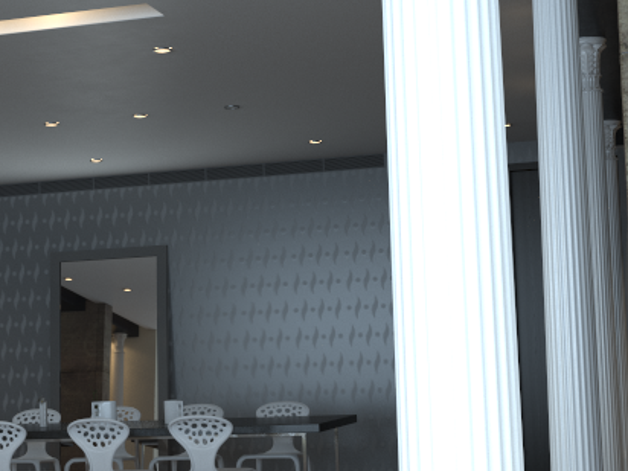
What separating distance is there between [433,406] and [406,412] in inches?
2.2

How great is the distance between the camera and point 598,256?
761 cm

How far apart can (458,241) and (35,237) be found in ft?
38.3

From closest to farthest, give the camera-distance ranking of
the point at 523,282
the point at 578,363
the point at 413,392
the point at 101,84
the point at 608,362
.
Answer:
the point at 413,392
the point at 578,363
the point at 608,362
the point at 101,84
the point at 523,282

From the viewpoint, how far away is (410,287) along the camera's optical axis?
1.89 meters

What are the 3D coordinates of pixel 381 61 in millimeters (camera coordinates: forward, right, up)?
(8547, 420, 1081)

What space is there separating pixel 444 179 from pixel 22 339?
11.7 m

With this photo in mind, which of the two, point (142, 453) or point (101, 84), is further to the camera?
point (142, 453)

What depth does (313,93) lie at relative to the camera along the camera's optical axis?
9.46m

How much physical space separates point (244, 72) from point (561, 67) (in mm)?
4095

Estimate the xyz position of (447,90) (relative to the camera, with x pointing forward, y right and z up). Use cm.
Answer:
(188, 18, 20)

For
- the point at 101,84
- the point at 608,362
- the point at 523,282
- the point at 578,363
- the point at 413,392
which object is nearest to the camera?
the point at 413,392

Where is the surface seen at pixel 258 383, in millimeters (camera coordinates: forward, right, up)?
(12500, -518, -1375)

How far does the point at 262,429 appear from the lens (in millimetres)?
8979

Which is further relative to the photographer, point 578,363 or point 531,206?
point 531,206

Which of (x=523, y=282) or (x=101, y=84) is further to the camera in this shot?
(x=523, y=282)

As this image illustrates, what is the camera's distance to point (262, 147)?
11701 mm

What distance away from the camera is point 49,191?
1315cm

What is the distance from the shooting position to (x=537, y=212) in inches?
477

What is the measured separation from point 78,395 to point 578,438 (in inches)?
344

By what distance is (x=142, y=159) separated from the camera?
12.1 meters

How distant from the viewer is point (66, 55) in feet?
26.1

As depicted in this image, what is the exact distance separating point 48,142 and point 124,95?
77.5 inches
